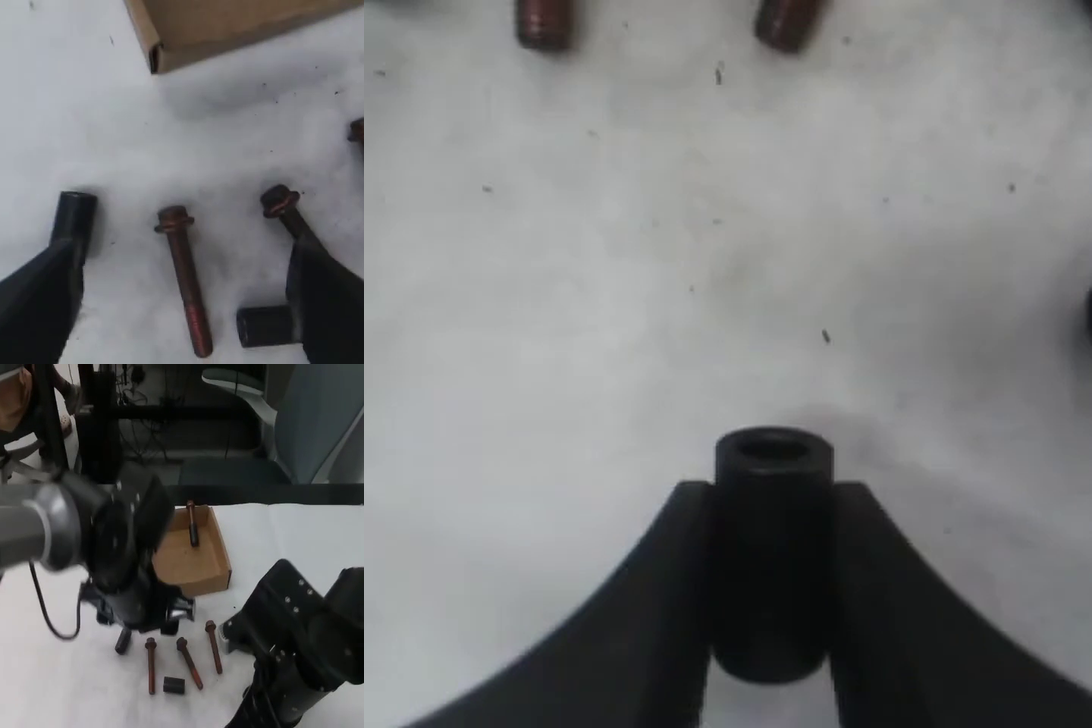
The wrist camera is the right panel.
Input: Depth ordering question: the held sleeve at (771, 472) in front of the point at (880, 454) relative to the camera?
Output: yes
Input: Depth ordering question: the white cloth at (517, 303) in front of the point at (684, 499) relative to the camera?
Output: no
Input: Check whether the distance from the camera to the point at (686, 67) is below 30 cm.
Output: yes
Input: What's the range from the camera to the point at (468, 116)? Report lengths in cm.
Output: 13.3 cm.
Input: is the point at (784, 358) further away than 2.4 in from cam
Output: yes
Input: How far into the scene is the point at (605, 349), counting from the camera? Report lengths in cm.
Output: Roughly 13.9 cm from the viewpoint.
